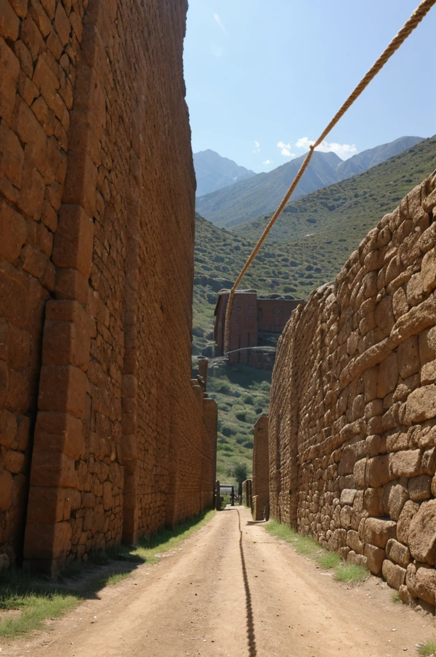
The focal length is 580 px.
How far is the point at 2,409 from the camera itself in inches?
151

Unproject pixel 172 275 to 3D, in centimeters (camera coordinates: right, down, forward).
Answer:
(-91, -105, 1158)

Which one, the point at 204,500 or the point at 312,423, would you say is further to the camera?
the point at 204,500

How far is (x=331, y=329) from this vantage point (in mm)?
7707

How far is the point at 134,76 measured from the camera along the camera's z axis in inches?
299

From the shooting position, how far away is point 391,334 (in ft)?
16.3

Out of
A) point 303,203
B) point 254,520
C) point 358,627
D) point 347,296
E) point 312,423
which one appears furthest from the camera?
point 303,203

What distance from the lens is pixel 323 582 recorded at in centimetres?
549

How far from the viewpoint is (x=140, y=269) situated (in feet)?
25.2

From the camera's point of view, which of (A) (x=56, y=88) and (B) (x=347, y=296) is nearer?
(A) (x=56, y=88)

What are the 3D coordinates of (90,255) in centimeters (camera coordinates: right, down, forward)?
(-110, -63, 504)

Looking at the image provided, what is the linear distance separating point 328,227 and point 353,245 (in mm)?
11411

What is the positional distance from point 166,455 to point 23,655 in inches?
315

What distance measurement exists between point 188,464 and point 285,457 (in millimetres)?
2789

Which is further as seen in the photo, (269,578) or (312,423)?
(312,423)

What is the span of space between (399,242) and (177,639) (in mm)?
3525

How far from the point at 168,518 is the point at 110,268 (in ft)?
20.9

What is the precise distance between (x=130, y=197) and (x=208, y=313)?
53.2 m

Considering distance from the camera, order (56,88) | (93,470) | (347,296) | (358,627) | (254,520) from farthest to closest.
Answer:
(254,520)
(347,296)
(93,470)
(56,88)
(358,627)

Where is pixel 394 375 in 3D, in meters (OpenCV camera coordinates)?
(1.48, 0.39, 4.91)

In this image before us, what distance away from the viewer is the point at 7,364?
3920 mm

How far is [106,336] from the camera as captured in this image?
19.9ft

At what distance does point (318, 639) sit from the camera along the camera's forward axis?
3328 millimetres
